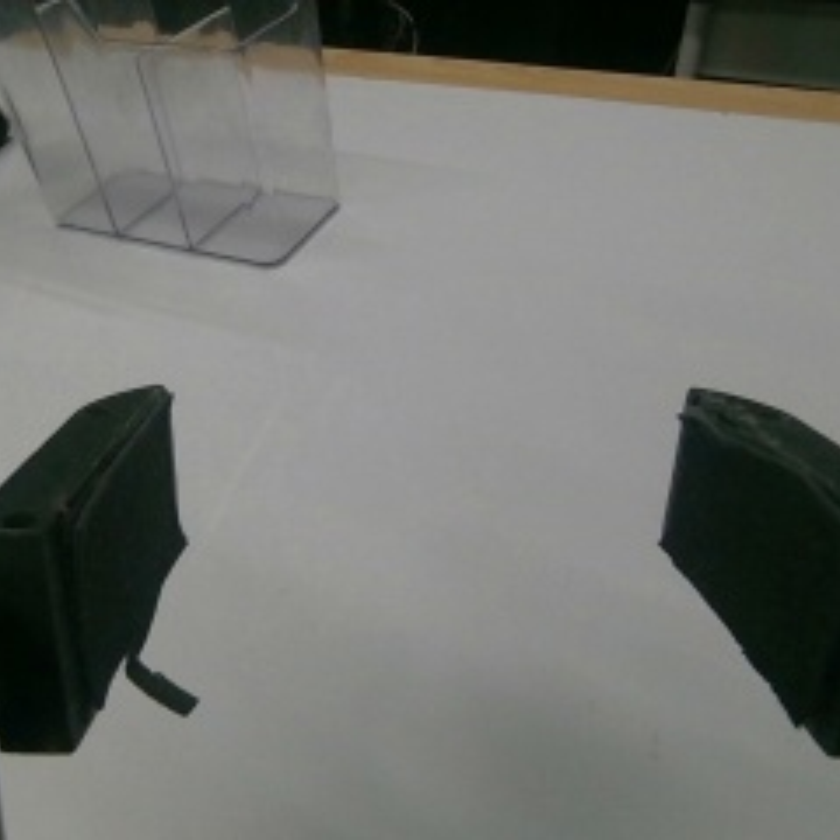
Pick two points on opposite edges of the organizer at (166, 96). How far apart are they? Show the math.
Real size ≈ 13.2 cm
Opposite edges: (19, 133), (330, 133)
Apparent size = 330 - 19 = 311 px
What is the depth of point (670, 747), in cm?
15.9
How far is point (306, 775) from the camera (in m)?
0.16
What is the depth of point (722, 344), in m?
0.25
